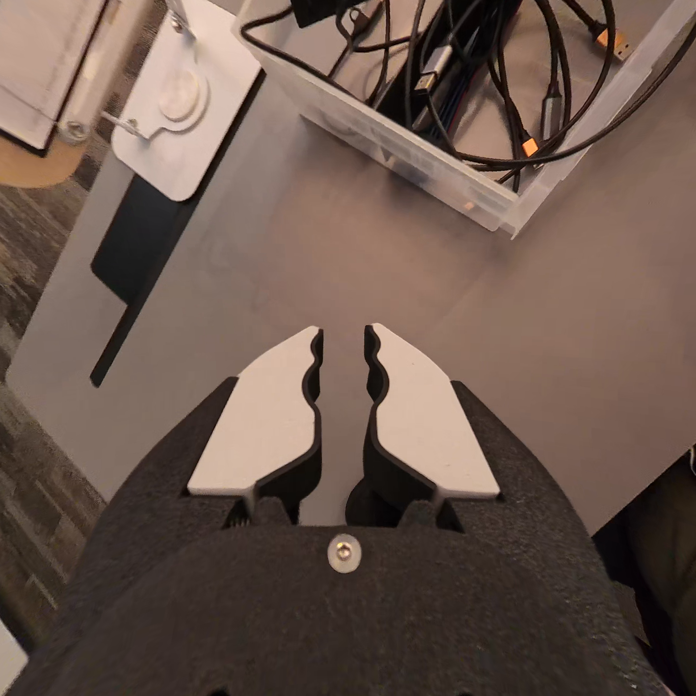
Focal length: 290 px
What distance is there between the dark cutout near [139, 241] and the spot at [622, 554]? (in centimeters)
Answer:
76.2 centimeters.
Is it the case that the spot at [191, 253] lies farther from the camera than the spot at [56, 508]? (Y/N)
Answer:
N.
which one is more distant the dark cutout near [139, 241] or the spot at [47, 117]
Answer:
The dark cutout near [139, 241].
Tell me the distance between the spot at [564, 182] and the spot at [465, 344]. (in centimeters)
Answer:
17.4 centimeters.
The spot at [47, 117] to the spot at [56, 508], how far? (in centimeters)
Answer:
215.7 centimeters.
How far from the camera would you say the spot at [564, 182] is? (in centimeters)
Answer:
27.5 centimeters.
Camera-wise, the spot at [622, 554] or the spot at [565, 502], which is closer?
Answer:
The spot at [565, 502].
